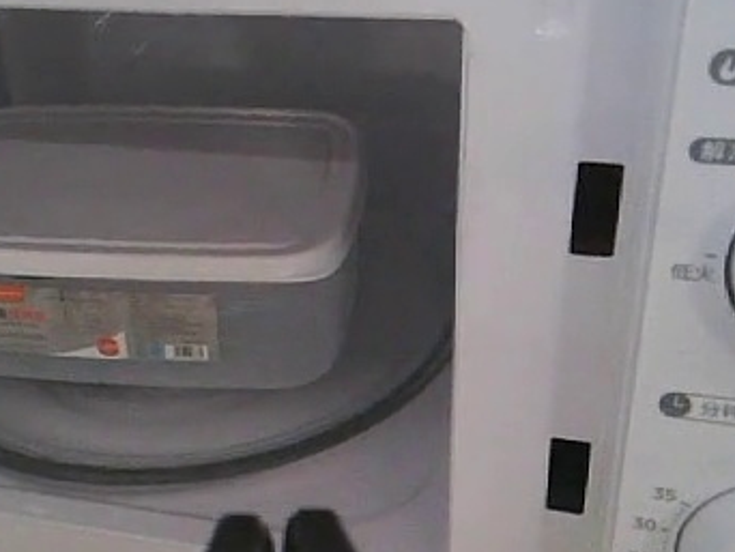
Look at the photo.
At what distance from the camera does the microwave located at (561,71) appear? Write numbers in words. Twenty-four centimetres
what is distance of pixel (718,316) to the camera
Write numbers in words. Twenty-two centimetres
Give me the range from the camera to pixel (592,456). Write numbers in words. Twenty-eight centimetres
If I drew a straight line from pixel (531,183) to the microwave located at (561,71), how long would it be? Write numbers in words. Three centimetres
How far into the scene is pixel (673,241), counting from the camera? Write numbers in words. Twenty-two centimetres
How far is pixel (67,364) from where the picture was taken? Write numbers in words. Thirty-nine centimetres
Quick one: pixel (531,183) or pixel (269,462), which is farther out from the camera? Pixel (269,462)
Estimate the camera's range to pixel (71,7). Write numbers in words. Twenty-six centimetres
